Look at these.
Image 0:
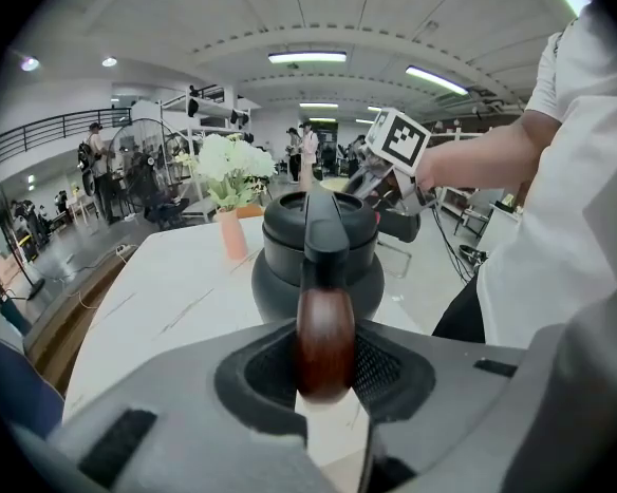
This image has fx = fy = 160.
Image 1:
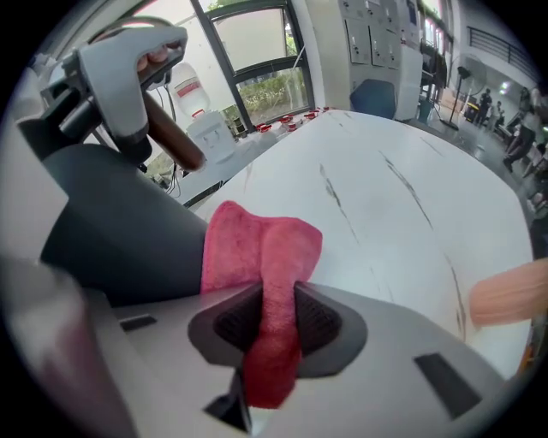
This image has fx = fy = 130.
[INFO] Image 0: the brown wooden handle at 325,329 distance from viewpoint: 7.6 cm.
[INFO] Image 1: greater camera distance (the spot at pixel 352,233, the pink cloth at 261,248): The spot at pixel 352,233.
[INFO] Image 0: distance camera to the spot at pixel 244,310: 28.3 cm.
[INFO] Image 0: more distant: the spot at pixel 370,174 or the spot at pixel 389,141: The spot at pixel 370,174.
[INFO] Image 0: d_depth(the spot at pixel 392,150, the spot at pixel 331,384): 9.6 cm.
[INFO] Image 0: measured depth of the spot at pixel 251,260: 41.1 cm.
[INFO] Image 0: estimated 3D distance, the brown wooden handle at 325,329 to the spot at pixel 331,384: 3.4 cm.
